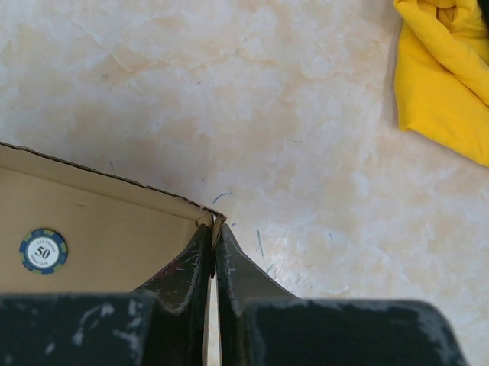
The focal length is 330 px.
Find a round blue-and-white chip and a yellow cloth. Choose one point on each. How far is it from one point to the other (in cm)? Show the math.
Round blue-and-white chip: pixel (43, 248), depth ≈ 28.0 cm
Yellow cloth: pixel (458, 107), depth ≈ 28.3 cm
Gap in the image plane ≈ 37.6 cm
Depth gap = 28.3 - 28.0 = 0.3 cm
Straight-line distance = √(gap in the image plane² + depth gap²) = √(37.6² + 0.3²) = 37.6 cm
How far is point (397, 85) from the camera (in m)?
0.296
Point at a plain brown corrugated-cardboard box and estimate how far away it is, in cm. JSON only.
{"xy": [12, 191], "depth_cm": 28.1}
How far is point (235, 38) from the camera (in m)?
0.309
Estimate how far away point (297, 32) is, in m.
0.312
